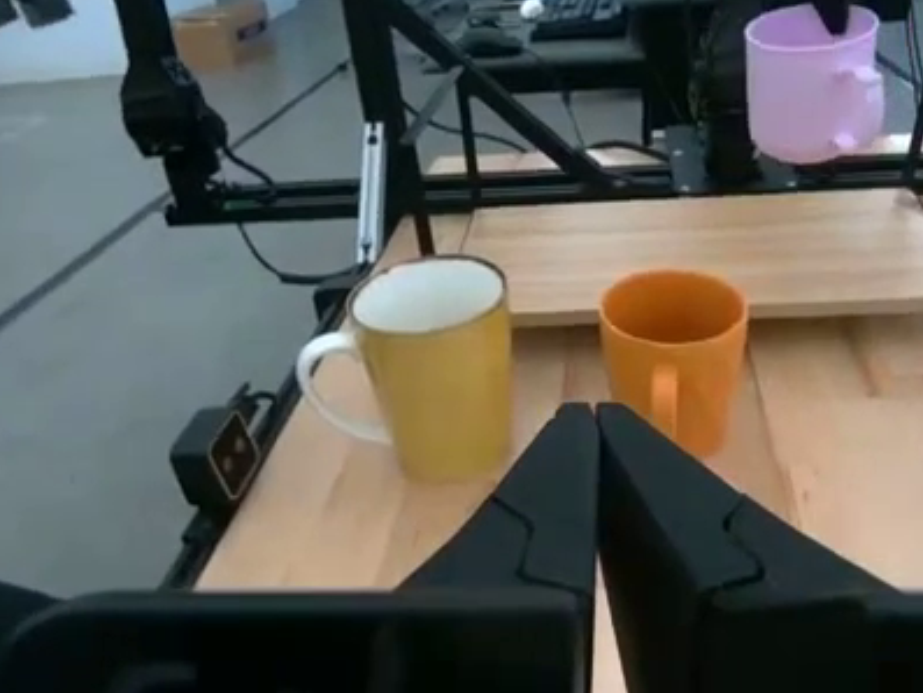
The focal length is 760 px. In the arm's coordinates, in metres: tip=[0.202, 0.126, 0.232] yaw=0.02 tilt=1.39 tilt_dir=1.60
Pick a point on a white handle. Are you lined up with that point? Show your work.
White handle: pixel (338, 343)
Going straight down, the gripper lands: below the picture
Error right in the picture: about -0.135 m
Error up in the picture: about 0.281 m
Picture right, in the arm's axes = (cos(yaw), sin(yaw)) = (cos(0.02), sin(0.02)) = (1.000, 0.020)
Picture up, in the arm's axes = (-sin(yaw), cos(yaw)) = (-0.020, 1.000)
Move = error right * picture right + error up * picture up = -0.135 * (1.000, 0.020) + 0.281 * (-0.020, 1.000) = (-0.141, 0.278) m
New position = tip + move = (0.202, 0.126) + (-0.141, 0.278) = (0.061, 0.404) m
Distance to move = sqrt((-0.141)^2 + 0.278^2) = 0.312 m
Lined up (within 0.02 m)? 0.312 >= 0.02, so no
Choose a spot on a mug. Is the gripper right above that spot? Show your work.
Mug: pixel (426, 336)
Going straight down, the gripper lands: below the picture
Error right in the picture: about -0.080 m
Error up in the picture: about 0.264 m
Picture right, in the arm's axes = (cos(yaw), sin(yaw)) = (cos(0.02), sin(0.02)) = (1.000, 0.020)
Picture up, in the arm's axes = (-sin(yaw), cos(yaw)) = (-0.020, 1.000)
Move = error right * picture right + error up * picture up = -0.080 * (1.000, 0.020) + 0.264 * (-0.020, 1.000) = (-0.085, 0.262) m
New position = tip + move = (0.202, 0.126) + (-0.085, 0.262) = (0.117, 0.388) m
Distance to move = sqrt((-0.085)^2 + 0.262^2) = 0.275 m
Lined up (within 0.02 m)? 0.275 >= 0.02, so no
